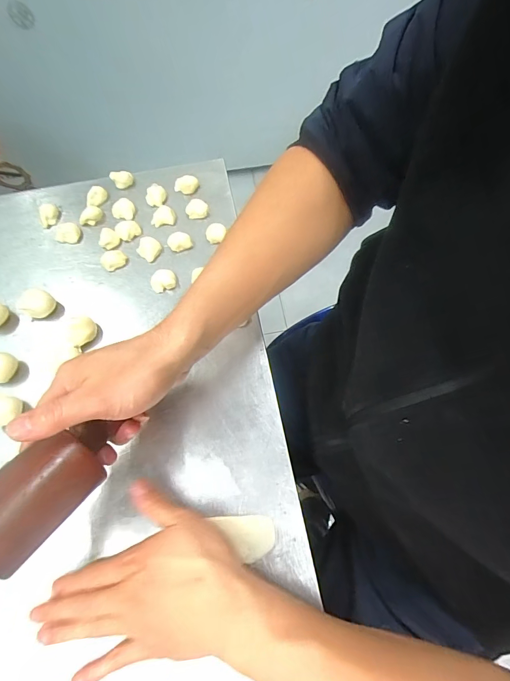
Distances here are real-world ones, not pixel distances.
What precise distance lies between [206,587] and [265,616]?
4.9 cm

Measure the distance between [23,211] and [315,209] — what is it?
1.325 ft

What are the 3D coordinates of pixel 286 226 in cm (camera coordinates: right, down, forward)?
(2.8, -10.1, 32.1)

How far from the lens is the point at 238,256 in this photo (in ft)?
1.034

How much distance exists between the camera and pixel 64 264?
47.0 centimetres

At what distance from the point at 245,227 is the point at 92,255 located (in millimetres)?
246

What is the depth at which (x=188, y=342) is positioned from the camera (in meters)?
0.293

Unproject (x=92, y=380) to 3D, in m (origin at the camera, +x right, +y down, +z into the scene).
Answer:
(-0.117, 0.028, 0.266)

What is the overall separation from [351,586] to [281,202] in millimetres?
438

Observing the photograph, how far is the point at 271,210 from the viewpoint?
12.65 inches

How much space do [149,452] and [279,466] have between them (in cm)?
13.3

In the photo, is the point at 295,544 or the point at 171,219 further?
the point at 171,219

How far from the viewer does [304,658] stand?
241 millimetres

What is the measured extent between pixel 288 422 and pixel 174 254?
282mm

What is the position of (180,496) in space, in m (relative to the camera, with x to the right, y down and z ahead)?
(-0.073, 0.152, 0.362)

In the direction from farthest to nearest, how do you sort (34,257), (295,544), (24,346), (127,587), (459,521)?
(34,257)
(24,346)
(295,544)
(127,587)
(459,521)

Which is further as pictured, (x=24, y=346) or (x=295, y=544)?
(x=24, y=346)

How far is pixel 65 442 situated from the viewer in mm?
279

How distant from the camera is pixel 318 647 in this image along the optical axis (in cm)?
24.2

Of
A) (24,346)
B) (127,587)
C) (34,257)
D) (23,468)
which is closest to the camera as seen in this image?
(23,468)

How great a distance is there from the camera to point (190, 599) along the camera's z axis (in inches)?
10.95

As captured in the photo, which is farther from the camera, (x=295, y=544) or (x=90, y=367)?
(x=295, y=544)

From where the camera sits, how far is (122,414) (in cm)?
27.0
